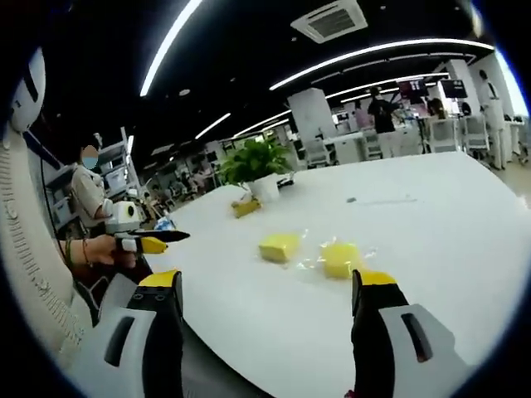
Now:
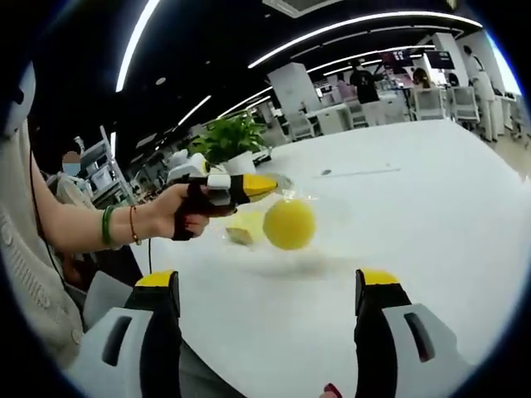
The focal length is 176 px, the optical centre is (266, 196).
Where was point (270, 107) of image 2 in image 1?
[286, 130]
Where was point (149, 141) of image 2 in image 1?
[165, 150]
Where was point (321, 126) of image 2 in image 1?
[337, 154]
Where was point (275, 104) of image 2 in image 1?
[292, 127]
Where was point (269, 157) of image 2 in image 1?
[291, 182]
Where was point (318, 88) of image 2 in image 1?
[334, 114]
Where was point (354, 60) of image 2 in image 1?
[373, 89]
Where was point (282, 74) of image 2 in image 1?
[301, 98]
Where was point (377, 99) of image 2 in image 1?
[393, 129]
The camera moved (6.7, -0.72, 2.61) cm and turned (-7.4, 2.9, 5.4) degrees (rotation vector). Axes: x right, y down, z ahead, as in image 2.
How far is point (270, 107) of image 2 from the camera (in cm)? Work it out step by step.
Same point in image 1: (286, 130)
Lens distortion: too large to triangulate
Estimated depth ≈ 504.5 cm
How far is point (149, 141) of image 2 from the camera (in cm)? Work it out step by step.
Same point in image 1: (165, 150)
Lens distortion: too large to triangulate
Estimated depth ≈ 454.3 cm
